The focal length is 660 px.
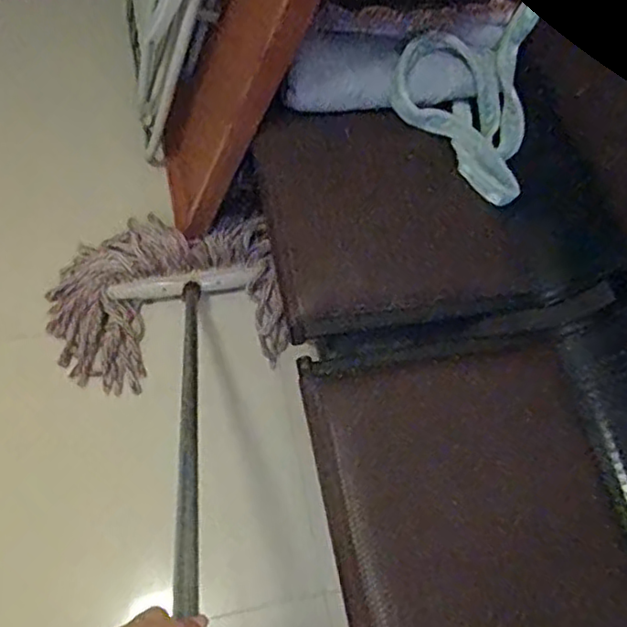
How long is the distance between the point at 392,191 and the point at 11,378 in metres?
0.906

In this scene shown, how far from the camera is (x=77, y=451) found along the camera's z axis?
4.475 ft

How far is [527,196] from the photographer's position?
1.246 meters

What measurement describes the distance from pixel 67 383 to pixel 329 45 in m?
0.869

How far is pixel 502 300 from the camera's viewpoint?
1189mm

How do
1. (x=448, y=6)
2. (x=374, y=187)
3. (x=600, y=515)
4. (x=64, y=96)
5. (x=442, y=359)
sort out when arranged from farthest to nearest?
1. (x=64, y=96)
2. (x=374, y=187)
3. (x=448, y=6)
4. (x=442, y=359)
5. (x=600, y=515)

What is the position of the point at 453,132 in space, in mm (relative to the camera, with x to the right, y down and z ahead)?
(273, -351, 1291)

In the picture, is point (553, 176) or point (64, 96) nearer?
point (553, 176)

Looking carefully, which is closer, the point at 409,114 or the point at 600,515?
the point at 600,515

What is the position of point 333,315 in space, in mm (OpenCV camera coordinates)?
(33, 4, 1121)

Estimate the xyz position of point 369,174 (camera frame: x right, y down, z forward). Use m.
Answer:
(0.115, -0.285, 1.355)

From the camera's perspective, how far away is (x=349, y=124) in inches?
52.60

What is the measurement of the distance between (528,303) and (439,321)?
0.172 metres

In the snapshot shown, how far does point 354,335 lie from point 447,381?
17.2cm

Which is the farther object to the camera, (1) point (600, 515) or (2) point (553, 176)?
(2) point (553, 176)

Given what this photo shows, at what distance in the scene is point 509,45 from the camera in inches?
50.36

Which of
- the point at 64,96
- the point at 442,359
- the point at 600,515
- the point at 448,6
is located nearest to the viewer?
the point at 600,515

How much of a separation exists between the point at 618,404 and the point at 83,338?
3.449ft

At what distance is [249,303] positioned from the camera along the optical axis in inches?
58.21

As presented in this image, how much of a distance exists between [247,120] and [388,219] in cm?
35.2

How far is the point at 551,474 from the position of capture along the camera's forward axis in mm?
1023

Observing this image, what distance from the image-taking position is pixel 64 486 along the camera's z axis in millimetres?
1345

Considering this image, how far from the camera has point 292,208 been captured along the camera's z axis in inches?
56.16
